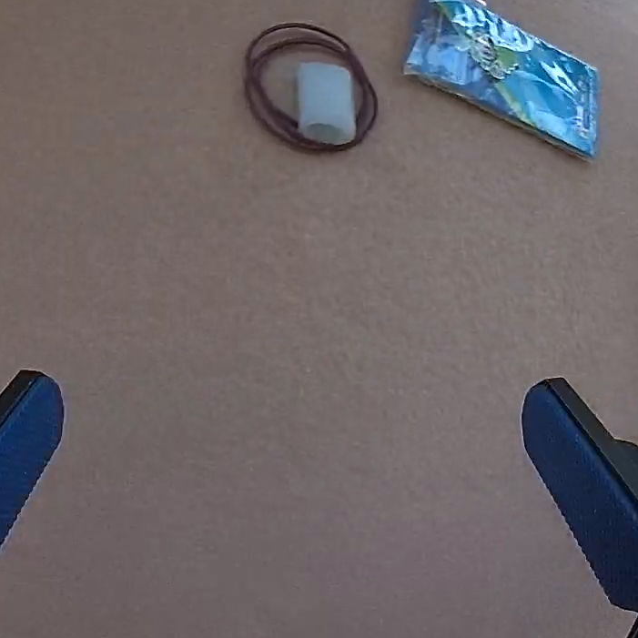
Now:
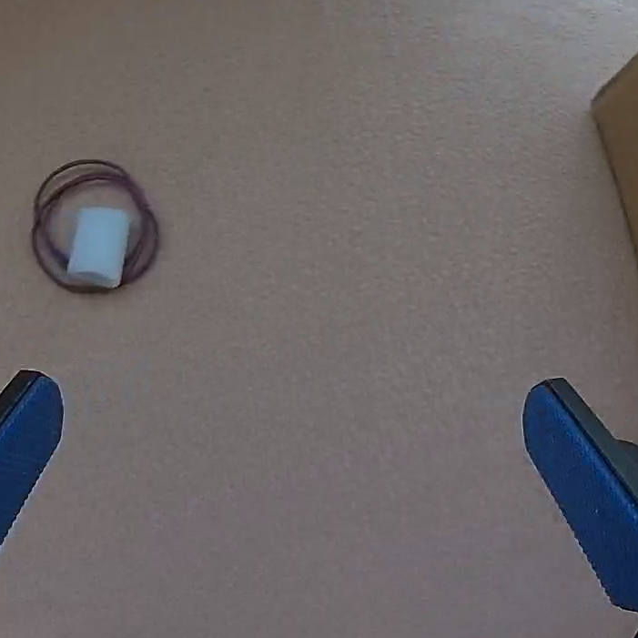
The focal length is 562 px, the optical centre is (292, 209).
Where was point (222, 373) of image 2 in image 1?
[418, 261]
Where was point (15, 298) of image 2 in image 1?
[215, 145]
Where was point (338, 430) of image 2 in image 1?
[504, 334]
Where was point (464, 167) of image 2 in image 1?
[607, 132]
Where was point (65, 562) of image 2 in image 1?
[226, 446]
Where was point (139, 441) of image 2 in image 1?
[333, 317]
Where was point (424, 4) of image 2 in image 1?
out of view
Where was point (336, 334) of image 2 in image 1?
[511, 246]
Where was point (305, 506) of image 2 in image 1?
[470, 403]
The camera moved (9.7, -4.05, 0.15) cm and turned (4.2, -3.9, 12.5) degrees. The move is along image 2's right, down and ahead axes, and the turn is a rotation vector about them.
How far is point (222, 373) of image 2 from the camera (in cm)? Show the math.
Same point in image 1: (418, 261)
Lens distortion: too large to triangulate
Depth: about 21.2 cm
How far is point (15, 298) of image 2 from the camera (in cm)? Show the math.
Same point in image 1: (215, 145)
Lens distortion: too large to triangulate
Depth: about 21.1 cm
